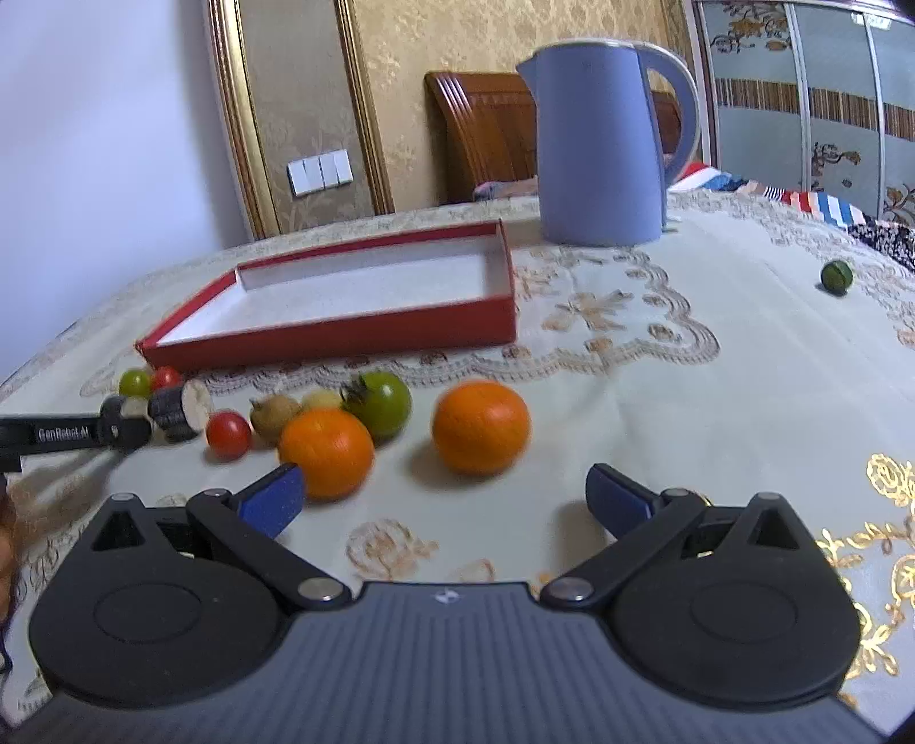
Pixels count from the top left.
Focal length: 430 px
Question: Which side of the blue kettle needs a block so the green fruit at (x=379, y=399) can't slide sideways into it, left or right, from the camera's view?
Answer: Left.

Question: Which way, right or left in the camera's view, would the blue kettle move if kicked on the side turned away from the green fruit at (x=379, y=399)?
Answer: Left.

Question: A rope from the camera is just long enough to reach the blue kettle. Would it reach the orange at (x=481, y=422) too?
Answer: Yes.

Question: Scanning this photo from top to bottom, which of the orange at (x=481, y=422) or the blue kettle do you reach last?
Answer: The orange.

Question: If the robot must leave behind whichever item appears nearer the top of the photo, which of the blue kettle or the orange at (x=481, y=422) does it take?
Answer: The orange.

